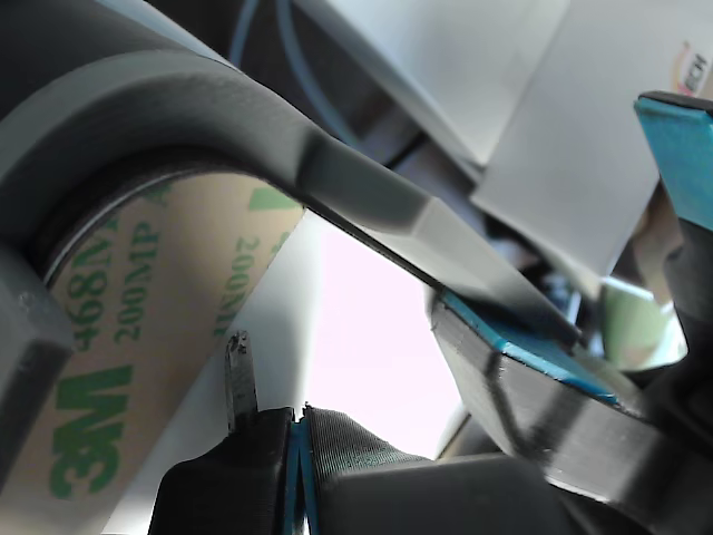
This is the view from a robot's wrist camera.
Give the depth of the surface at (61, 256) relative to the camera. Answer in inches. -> Somewhere near 3.1in.
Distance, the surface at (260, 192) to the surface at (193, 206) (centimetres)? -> About 1.0cm.
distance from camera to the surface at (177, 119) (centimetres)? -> 9.0cm.
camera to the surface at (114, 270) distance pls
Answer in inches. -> I'd estimate 3.4in.
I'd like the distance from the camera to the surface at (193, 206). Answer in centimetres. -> Its depth is about 8.9cm.
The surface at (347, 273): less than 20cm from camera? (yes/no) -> yes
